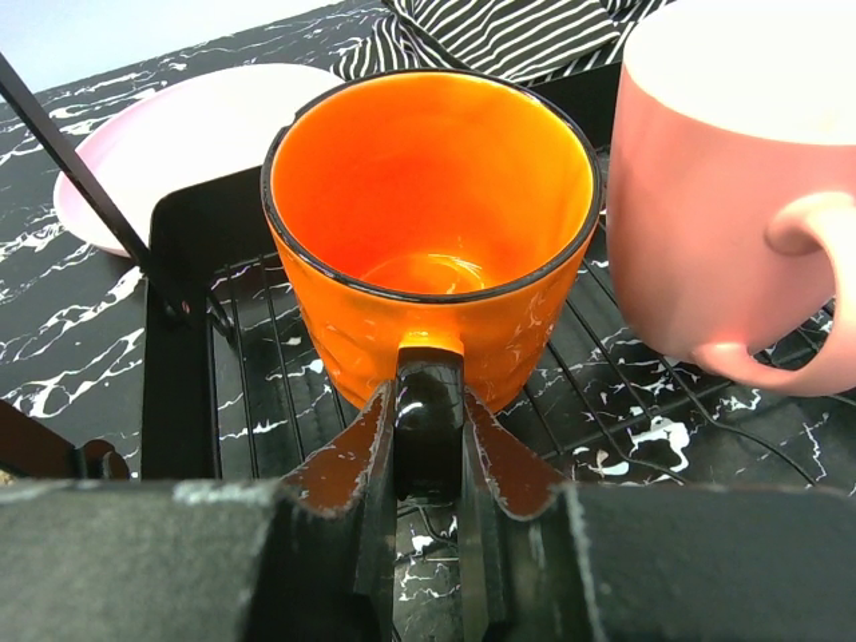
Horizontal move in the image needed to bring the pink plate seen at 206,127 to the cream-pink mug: right.
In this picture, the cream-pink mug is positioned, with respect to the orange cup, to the right.
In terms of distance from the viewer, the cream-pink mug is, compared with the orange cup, closer.
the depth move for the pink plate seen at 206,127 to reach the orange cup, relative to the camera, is closer
